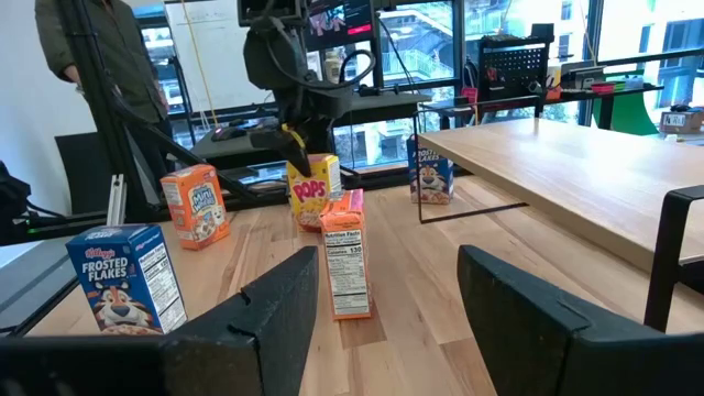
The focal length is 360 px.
Question: Is it pixel (x=421, y=139) or pixel (x=219, y=151) that's closer to the camera?
Answer: pixel (x=421, y=139)

Question: Depth estimate for pixel (x=465, y=36), please. Use cm. Digits only.
Answer: 315.4

Question: What's the camera depth reading for pixel (x=627, y=190) (cm)? Digits only.
Answer: 25.2

Question: Of pixel (x=374, y=235) and pixel (x=615, y=220), which sits deeper in the scene?
Answer: pixel (x=374, y=235)

Question: What's the range from the camera to pixel (x=678, y=34) (cm)? Digits only.
Answer: 325.6

